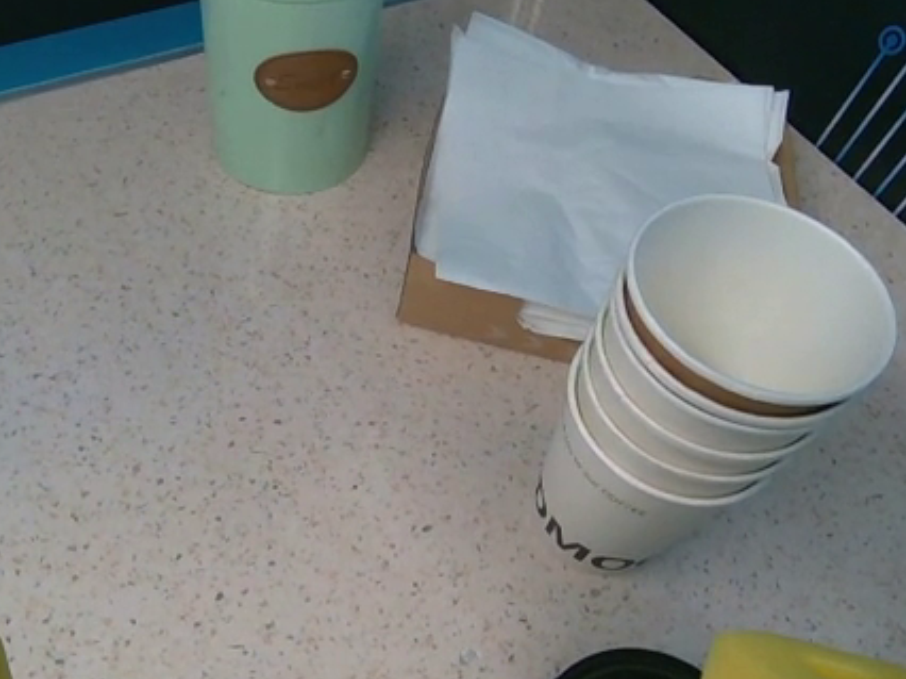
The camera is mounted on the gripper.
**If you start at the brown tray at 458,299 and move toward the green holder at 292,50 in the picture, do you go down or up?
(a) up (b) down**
a

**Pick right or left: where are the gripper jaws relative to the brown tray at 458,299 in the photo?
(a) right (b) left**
b

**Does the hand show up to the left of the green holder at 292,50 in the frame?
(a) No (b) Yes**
a

